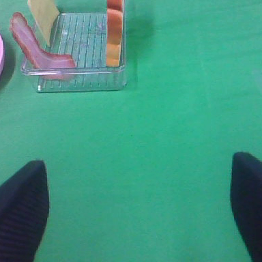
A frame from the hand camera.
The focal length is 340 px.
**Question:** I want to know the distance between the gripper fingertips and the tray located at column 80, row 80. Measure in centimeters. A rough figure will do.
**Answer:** 35 centimeters.

